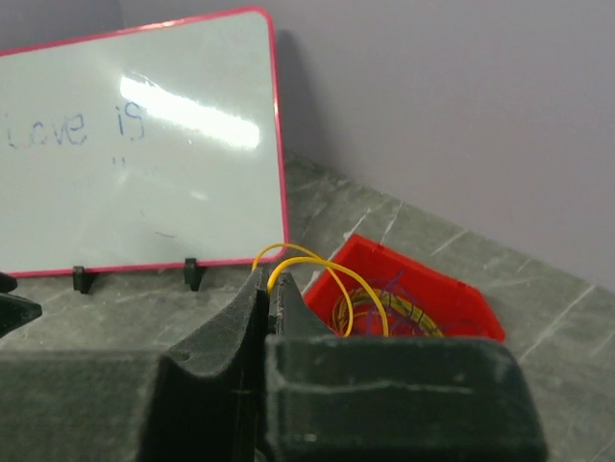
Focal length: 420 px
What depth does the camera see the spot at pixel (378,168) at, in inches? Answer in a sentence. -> From the viewpoint of this photo, the spot at pixel (378,168) is 23 inches away.
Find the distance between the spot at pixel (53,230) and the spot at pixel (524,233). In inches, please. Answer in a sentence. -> The segment joining the spot at pixel (53,230) and the spot at pixel (524,233) has a length of 23 inches.
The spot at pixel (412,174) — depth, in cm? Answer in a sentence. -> The spot at pixel (412,174) has a depth from the camera of 55 centimetres.
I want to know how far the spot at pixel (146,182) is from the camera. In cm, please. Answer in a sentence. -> From the viewpoint of this photo, the spot at pixel (146,182) is 51 centimetres away.
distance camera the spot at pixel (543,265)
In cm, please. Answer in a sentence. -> The spot at pixel (543,265) is at a depth of 51 centimetres.
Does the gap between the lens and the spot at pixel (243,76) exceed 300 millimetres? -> Yes.
